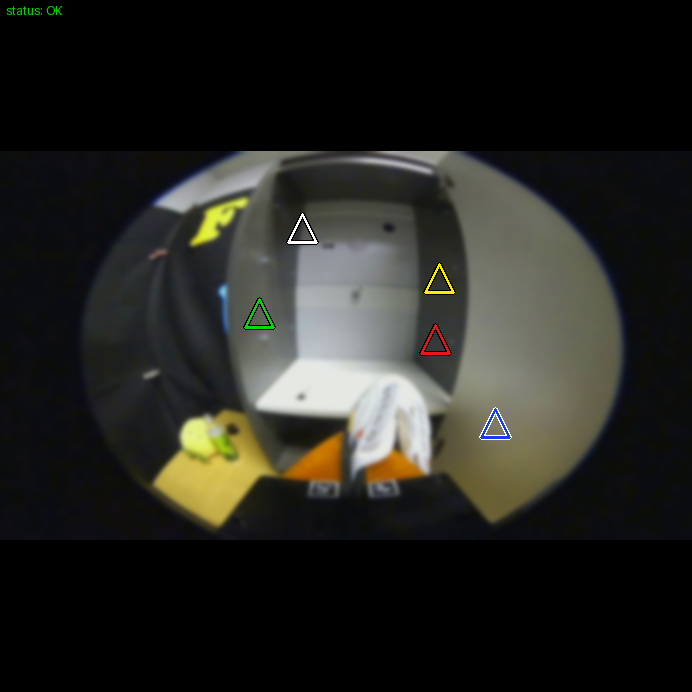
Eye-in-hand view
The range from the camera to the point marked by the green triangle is 31cm.
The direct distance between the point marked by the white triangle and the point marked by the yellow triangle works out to 43cm.
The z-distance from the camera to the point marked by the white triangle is 45cm.
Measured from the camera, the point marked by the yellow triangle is 36cm away.
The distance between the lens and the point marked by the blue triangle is 15cm.
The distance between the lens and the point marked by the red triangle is 40cm.
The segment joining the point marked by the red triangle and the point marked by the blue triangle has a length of 28cm.
